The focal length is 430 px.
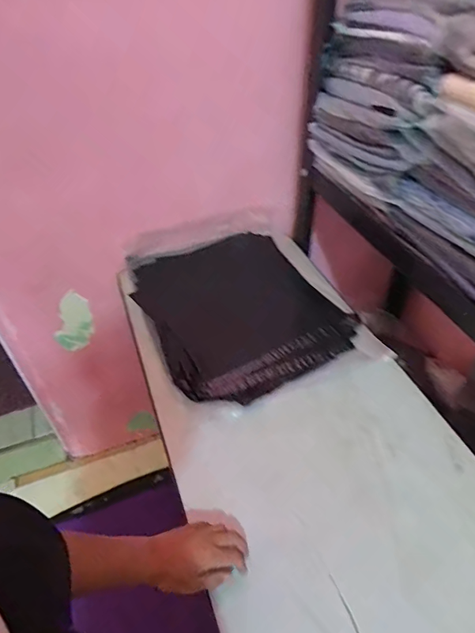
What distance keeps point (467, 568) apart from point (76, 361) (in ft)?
3.390

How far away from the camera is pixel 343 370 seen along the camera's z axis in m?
0.793

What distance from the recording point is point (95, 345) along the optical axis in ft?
3.950

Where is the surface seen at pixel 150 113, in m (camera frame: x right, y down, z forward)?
(-0.135, -0.316, 0.674)

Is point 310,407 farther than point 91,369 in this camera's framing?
No

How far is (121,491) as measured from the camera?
1.382 metres

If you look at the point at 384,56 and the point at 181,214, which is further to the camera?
the point at 181,214

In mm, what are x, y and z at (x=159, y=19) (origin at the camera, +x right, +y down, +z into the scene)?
(-110, -420, 614)

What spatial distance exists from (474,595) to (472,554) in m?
0.049

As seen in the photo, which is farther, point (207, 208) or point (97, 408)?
point (97, 408)

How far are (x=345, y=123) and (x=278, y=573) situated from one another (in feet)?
2.404

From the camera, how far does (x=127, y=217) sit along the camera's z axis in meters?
0.873

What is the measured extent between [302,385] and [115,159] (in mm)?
492

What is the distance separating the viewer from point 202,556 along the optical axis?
519mm

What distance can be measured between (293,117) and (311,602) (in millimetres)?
940

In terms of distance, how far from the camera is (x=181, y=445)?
70.1cm

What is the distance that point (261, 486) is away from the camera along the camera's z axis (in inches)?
26.57

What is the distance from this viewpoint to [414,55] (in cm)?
60.8

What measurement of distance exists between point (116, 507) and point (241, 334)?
2.735 ft

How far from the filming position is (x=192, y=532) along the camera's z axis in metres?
0.543

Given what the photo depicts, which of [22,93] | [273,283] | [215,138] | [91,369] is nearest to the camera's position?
[22,93]

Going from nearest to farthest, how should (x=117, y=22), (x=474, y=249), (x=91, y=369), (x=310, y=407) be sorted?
1. (x=117, y=22)
2. (x=474, y=249)
3. (x=310, y=407)
4. (x=91, y=369)

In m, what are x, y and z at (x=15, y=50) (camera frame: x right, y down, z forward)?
(-0.160, -0.191, 0.311)
